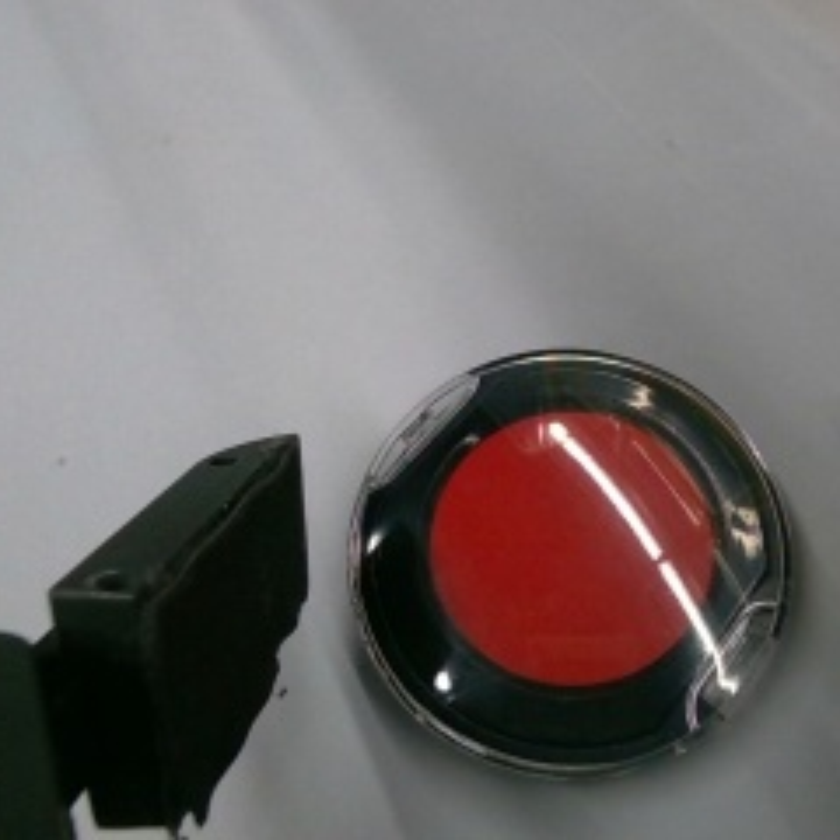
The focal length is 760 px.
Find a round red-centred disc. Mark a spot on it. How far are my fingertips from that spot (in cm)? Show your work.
Where the fingertips would meet: at (583, 464), depth ≈ 11.2 cm
Round red-centred disc: at (572, 537), depth ≈ 11.2 cm
Forward = object depth − fingertip depth = 11.2 − 11.2 = 0.0 cm
Right of the fingertips ≈ -0.2 cm
Down from the fingertips ≈ 1.1 cm
Total distance = √(forward² + right² + down²) = √(0.0² + (-0.2)² + 1.1²) = 1.1 cm
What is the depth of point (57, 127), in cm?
16.3
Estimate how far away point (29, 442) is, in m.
0.13
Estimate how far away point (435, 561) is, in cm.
11.1
